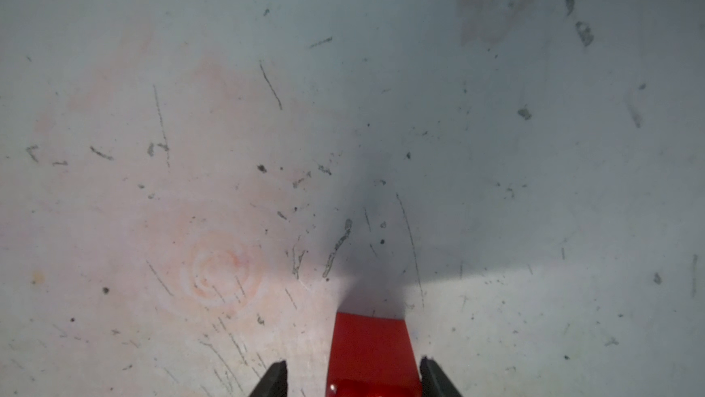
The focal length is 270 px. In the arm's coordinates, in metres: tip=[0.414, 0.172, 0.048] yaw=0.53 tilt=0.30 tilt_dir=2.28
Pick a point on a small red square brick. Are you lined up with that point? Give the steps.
Small red square brick: pixel (370, 386)
Spot straight below the gripper: (348, 371)
Offset right in the image: about 0.007 m
Offset up in the image: about 0.005 m, after correcting for the viewing angle (in raw pixels, the point is below the landing spot)
Image right, in the arm's axes = (cos(yaw), sin(yaw)) = (cos(0.53), sin(0.53)) = (0.863, 0.506)
Image up, in the arm's axes = (-sin(yaw), cos(yaw)) = (-0.506, 0.863)
Move = offset right * image right + offset up * image up = 0.007 * (0.863, 0.506) + 0.005 * (-0.506, 0.863) = (0.004, 0.008) m
New position = tip + move = (0.414, 0.172) + (0.004, 0.008) = (0.418, 0.180) m
Distance to move = sqrt(0.004^2 + 0.008^2) = 0.009 m
Lined up (within 0.02 m)? 0.009 < 0.02, so yes
